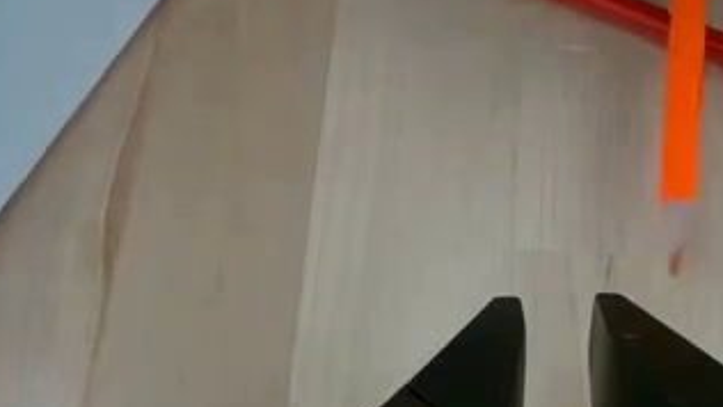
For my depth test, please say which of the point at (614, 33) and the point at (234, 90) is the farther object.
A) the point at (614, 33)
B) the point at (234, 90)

B

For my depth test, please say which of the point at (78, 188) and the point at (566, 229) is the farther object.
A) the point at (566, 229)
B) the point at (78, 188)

B

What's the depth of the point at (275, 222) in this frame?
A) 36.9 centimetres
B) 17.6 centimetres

B

